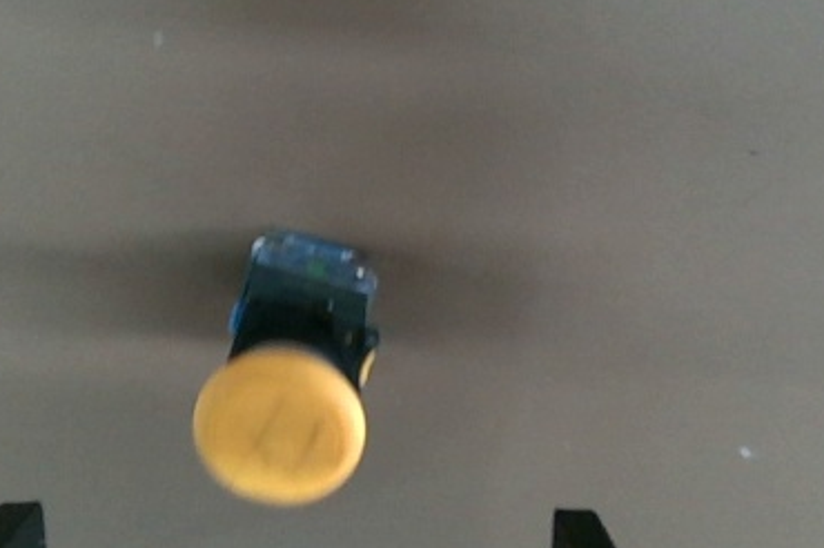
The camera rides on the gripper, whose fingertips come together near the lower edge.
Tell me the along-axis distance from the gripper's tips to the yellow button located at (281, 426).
2.8 cm more.
